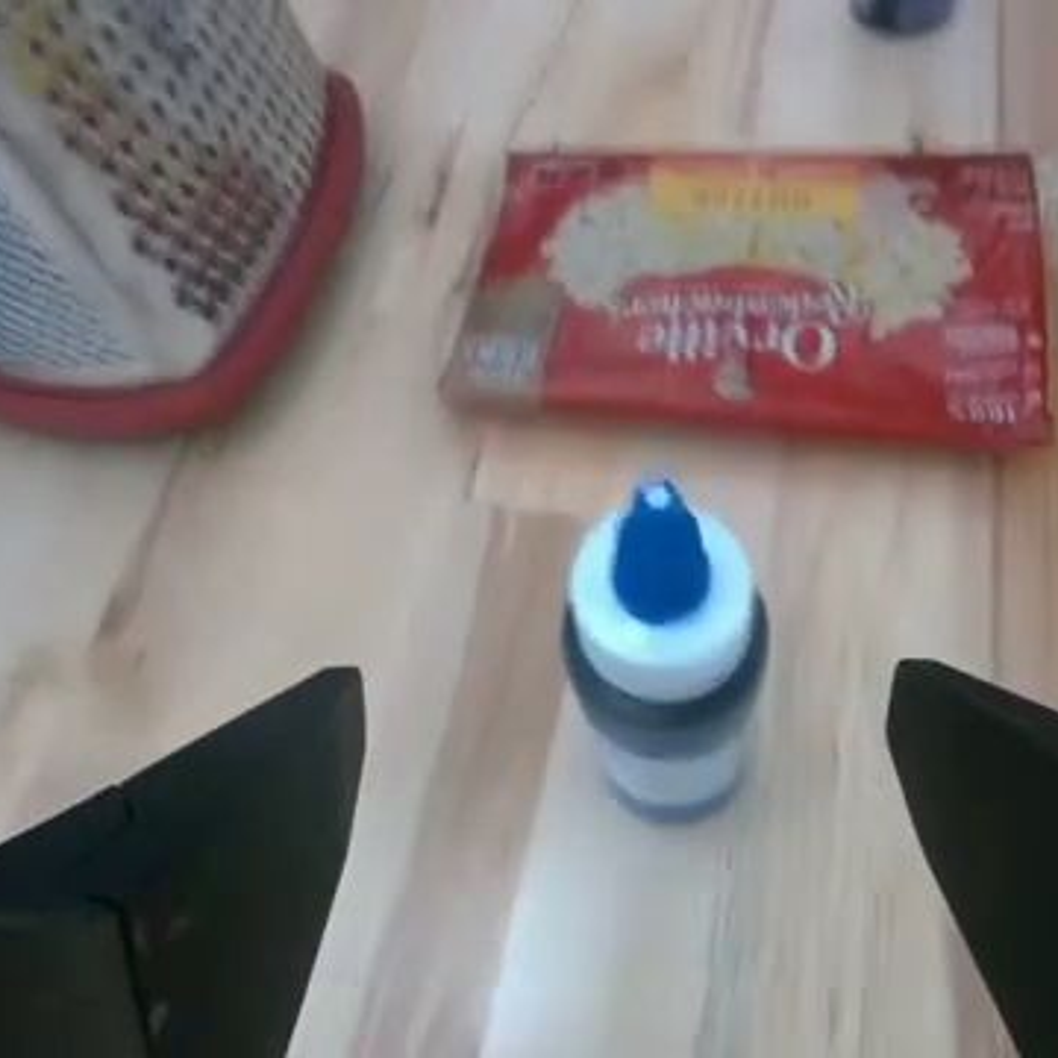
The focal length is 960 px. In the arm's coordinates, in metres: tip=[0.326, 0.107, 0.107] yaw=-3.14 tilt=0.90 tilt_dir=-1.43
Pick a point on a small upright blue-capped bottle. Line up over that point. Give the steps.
Small upright blue-capped bottle: at (656, 662)
Where the gripper would land: (693, 894)
Offset right in the image ≈ 0.001 m
Offset up in the image ≈ 0.015 m
Image right, in the arm's axes = (cos(yaw), sin(yaw)) = (cos(-3.14), sin(-3.14)) = (-1.000, -0.002)
Image up, in the arm's axes = (-sin(yaw), cos(yaw)) = (0.002, -1.000)
Move = offset right × image right + offset up × image up = 0.001 × (-1.000, -0.002) + 0.015 × (0.002, -1.000) = (-0.001, -0.015) m
Target = tip + move = (0.326, 0.107) + (-0.001, -0.015) = (0.325, 0.092) m
Distance to move = √((-0.001)² + (-0.015)²) = 0.015 m
Lined up before moving (within 0.02 m)? 0.015 < 0.02, so yes
